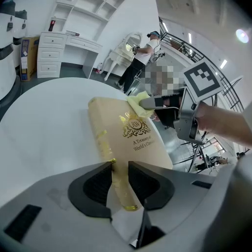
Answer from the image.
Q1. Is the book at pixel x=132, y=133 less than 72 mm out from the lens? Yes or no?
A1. No.

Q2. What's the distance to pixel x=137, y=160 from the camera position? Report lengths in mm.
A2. About 122 mm.

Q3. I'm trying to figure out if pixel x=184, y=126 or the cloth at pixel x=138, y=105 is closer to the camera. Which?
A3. Pixel x=184, y=126.

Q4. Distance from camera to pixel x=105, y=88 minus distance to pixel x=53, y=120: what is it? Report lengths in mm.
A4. About 164 mm.

